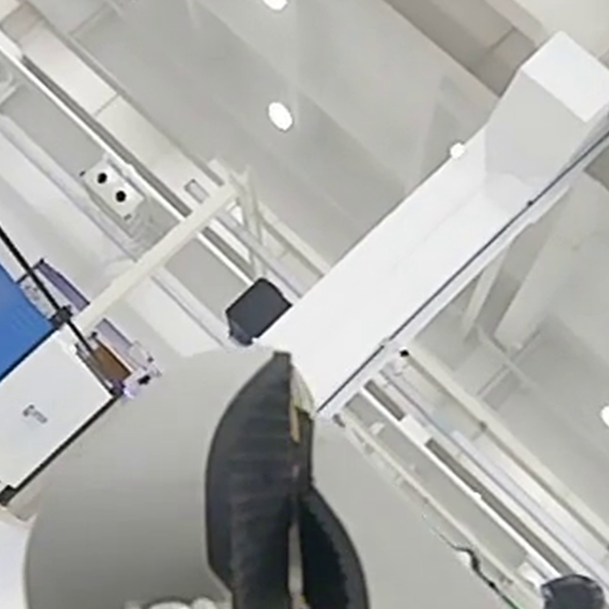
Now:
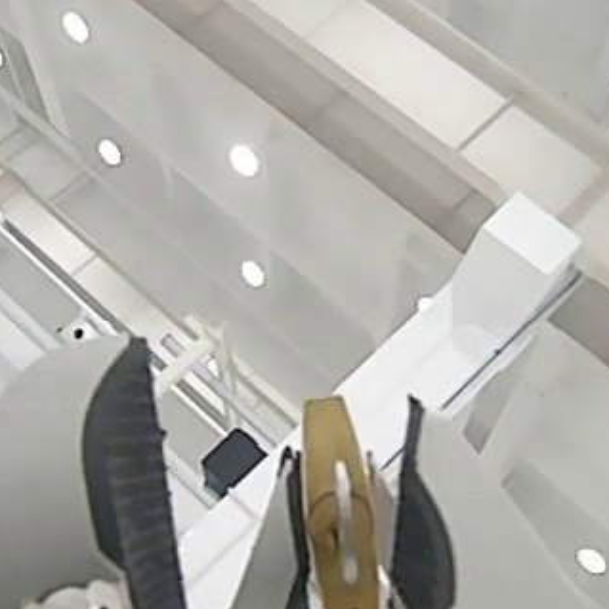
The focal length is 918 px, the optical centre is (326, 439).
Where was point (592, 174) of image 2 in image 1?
out of view
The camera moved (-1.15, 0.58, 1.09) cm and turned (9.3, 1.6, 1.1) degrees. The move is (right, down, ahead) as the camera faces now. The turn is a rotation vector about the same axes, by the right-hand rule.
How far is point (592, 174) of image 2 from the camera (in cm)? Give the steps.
Same point in image 1: out of view, so can't triangulate
Depth ≈ 519.0 cm
